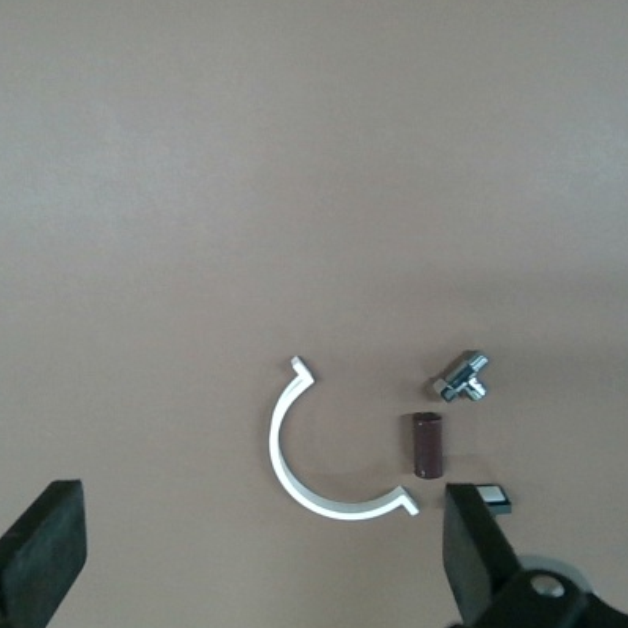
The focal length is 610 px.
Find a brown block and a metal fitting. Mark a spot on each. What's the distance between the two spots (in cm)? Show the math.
Brown block: pixel (425, 441), depth ≈ 60.4 cm
Metal fitting: pixel (463, 376), depth ≈ 60.3 cm
Difference in the image plane ≈ 7.4 cm
Depth difference = 60.4 − 60.3 = 0.1 cm
Total distance = √(difference in the image plane² + depth difference²) = √(7.4² + 0.1²) = 7.4 cm
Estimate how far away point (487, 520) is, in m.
0.13
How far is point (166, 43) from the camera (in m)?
0.59
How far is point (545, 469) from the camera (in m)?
0.63
